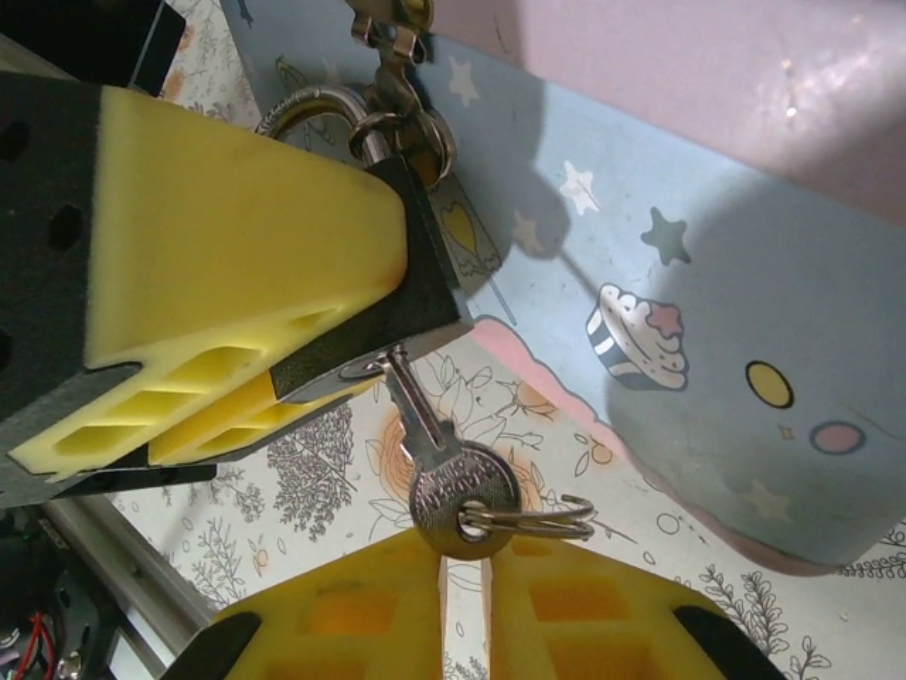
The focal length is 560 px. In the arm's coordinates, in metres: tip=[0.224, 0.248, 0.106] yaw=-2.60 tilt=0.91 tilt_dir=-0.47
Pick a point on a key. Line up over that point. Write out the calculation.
Key: pixel (453, 496)
Spot straight below the gripper: (634, 527)
Gap right in the picture ~ 0.009 m, ignoring height (the point only appears left of the landing spot because of the viewpoint)
Gap up in the picture ~ 0.009 m
Picture right, in the arm's axes = (cos(yaw), sin(yaw)) = (cos(-2.60), sin(-2.60)) = (-0.857, -0.516)
Picture up, in the arm's axes = (-sin(yaw), cos(yaw)) = (0.516, -0.857)
Move = gap right * picture right + gap up * picture up = 0.009 * (-0.857, -0.516) + 0.009 * (0.516, -0.857) = (-0.003, -0.012) m
Target = tip + move = (0.224, 0.248) + (-0.003, -0.012) = (0.221, 0.236) m
Distance to move = sqrt((-0.003)**2 + (-0.012)**2) = 0.012 m
Lined up before the move (within 0.02 m)? 0.012 < 0.02, so yes
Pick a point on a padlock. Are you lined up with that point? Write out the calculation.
Padlock: pixel (429, 291)
Spot straight below the gripper: (634, 527)
Gap right in the picture ~ 0.012 m, ignoring height (the point only appears left of the landing spot because of the viewpoint)
Gap up in the picture ~ 0.036 m
Picture right, in the arm's axes = (cos(yaw), sin(yaw)) = (cos(-2.60), sin(-2.60)) = (-0.857, -0.516)
Picture up, in the arm's axes = (-sin(yaw), cos(yaw)) = (0.516, -0.857)
Move = gap right * picture right + gap up * picture up = 0.012 * (-0.857, -0.516) + 0.036 * (0.516, -0.857) = (0.008, -0.037) m
Target = tip + move = (0.224, 0.248) + (0.008, -0.037) = (0.232, 0.211) m
Distance to move = sqrt(0.008**2 + (-0.037)**2) = 0.038 m
Lined up (within 0.02 m)? 0.038 >= 0.02, so no
